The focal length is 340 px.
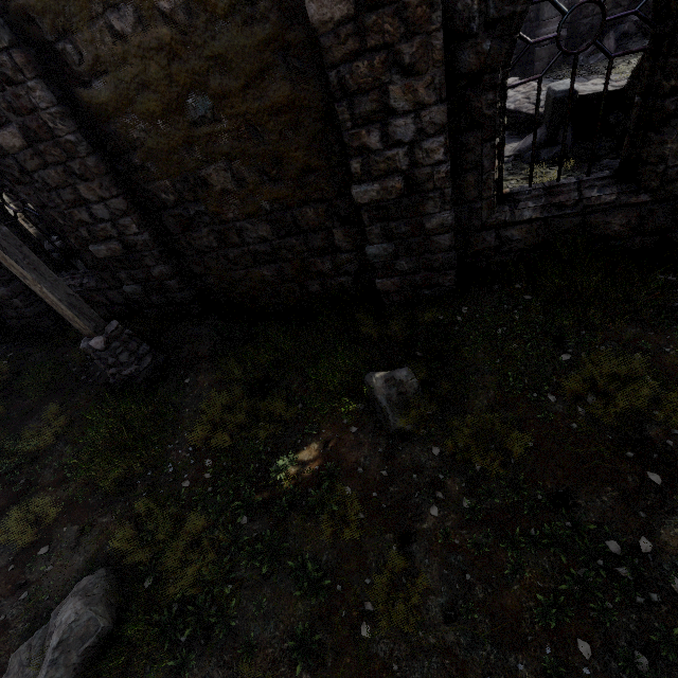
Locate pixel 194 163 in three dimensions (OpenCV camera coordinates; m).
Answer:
(-2.29, -2.78, 5.38)

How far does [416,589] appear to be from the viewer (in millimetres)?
3613

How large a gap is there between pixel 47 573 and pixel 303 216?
6.24m

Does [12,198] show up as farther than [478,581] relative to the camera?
Yes

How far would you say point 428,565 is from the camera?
3.73m

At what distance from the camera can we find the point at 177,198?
5.89 metres

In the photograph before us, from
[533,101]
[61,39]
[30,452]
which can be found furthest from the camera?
[533,101]

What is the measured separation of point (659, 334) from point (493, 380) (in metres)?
2.05

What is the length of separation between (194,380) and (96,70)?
475 cm

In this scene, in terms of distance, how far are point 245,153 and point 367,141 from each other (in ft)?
6.32

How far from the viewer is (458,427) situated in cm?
445

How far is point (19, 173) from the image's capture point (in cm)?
606

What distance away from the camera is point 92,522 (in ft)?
16.2

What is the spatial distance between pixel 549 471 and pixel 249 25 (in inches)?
247

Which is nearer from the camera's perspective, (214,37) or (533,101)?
(214,37)

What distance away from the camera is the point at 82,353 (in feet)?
25.6

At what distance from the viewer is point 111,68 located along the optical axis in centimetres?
464

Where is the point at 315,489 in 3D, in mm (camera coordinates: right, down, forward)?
(-321, 2032, 4562)

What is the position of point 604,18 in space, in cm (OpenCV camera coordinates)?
(290, -351, 371)

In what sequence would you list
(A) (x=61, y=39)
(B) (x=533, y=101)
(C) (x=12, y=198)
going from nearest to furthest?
(A) (x=61, y=39)
(B) (x=533, y=101)
(C) (x=12, y=198)

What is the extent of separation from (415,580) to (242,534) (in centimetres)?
218

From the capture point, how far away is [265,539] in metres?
4.13

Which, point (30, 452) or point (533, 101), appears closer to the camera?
point (30, 452)
